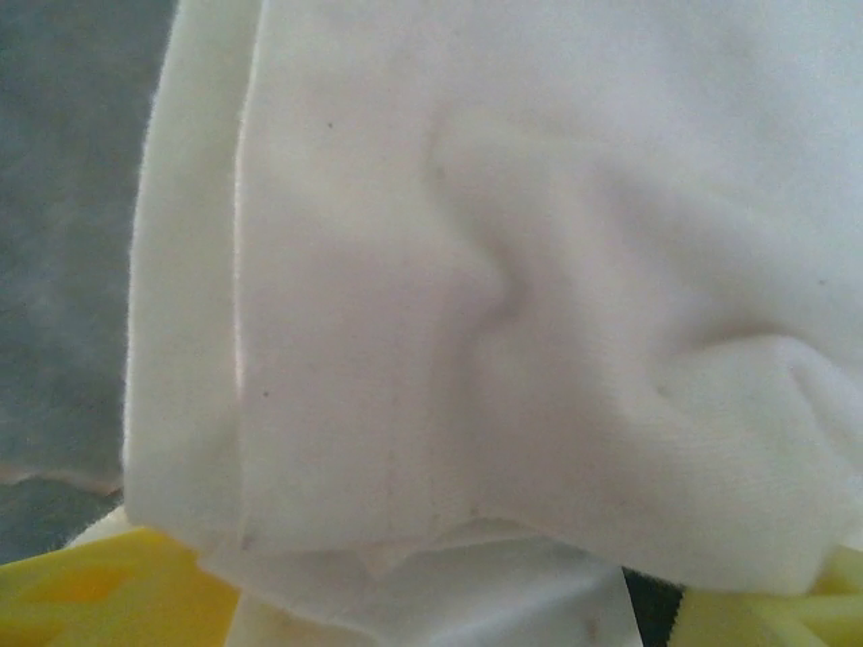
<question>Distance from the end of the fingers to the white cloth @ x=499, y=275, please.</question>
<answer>approx. 0.048 m</answer>
